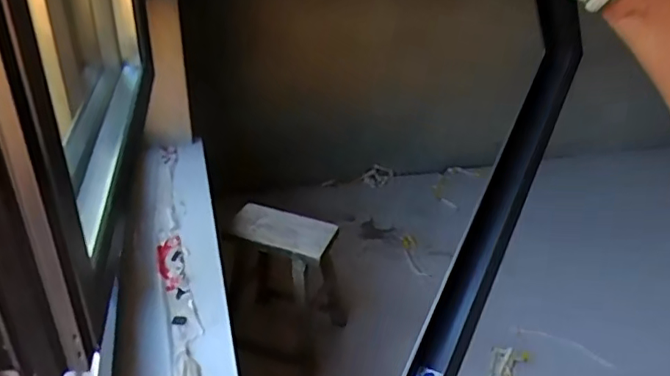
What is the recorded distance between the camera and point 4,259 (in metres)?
0.351

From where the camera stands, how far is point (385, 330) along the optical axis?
1.900m

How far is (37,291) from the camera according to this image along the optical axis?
369mm

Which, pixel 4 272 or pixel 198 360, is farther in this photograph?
pixel 198 360

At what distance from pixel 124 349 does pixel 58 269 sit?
793mm

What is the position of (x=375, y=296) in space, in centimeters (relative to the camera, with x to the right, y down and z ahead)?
(14.4, 38.1, 197.9)

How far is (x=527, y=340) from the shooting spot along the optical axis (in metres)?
1.822

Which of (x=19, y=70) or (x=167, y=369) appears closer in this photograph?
(x=19, y=70)

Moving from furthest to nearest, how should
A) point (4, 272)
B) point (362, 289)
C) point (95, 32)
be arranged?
point (362, 289) > point (95, 32) > point (4, 272)

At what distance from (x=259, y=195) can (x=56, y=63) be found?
1530 mm

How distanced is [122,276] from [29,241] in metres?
0.879

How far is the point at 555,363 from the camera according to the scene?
1785mm

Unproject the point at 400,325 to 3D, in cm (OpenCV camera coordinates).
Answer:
(22.2, 47.1, 192.3)

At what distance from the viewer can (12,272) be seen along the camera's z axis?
1.171ft

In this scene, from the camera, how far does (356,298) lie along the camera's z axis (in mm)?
1915

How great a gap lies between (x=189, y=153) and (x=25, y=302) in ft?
4.493

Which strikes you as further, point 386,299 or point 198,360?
point 386,299

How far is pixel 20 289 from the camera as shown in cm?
36.5

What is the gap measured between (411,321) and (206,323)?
95.9 centimetres

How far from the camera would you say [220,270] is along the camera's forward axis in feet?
4.421

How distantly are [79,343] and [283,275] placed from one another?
1394 mm

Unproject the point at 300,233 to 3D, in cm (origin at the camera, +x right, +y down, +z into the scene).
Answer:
(-9.7, 13.0, 159.4)

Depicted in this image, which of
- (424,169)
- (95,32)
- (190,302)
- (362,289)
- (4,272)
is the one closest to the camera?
(4,272)
